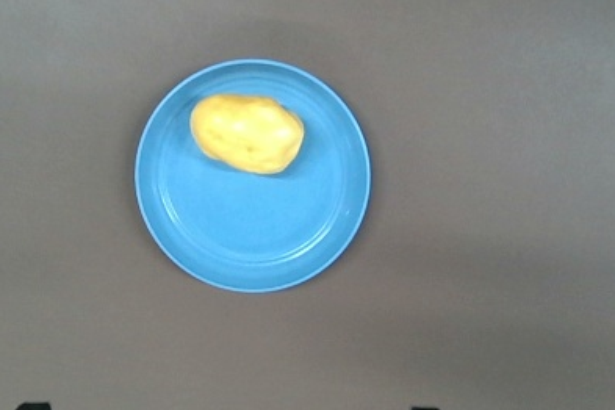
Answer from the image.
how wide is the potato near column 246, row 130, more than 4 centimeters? Yes
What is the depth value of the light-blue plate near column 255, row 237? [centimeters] Around 53 centimeters.
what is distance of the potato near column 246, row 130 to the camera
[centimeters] It's roughly 47 centimeters from the lens.
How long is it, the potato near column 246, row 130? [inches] About 3 inches, I think.
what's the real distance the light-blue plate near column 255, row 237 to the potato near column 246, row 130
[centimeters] roughly 11 centimeters
